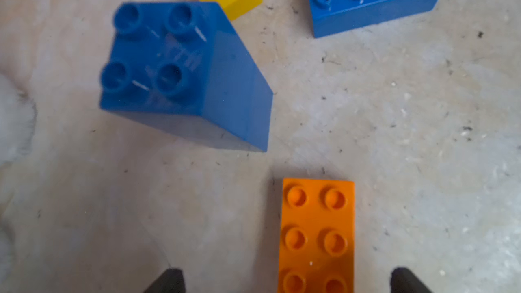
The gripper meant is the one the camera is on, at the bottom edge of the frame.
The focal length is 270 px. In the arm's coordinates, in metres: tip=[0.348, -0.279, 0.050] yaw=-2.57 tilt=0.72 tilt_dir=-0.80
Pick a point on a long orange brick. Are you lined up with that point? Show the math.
Long orange brick: pixel (315, 267)
Where the gripper would land if it went straight down: (293, 267)
Error right in the picture ≈ 0.009 m
Error up in the picture ≈ 0.000 m
Picture right, in the arm's axes = (cos(yaw), sin(yaw)) = (cos(-2.57), sin(-2.57)) = (-0.841, -0.541)
Picture up, in the arm's axes = (-sin(yaw), cos(yaw)) = (0.541, -0.841)
Move = error right × picture right + error up × picture up = 0.009 × (-0.841, -0.541) + 0.000 × (0.541, -0.841) = (-0.008, -0.005) m
Goal = tip + move = (0.348, -0.279) + (-0.008, -0.005) = (0.340, -0.284) m
Distance to move = √((-0.008)² + (-0.005)²) = 0.009 m
Lined up (within 0.02 m)? 0.009 < 0.02, so yes
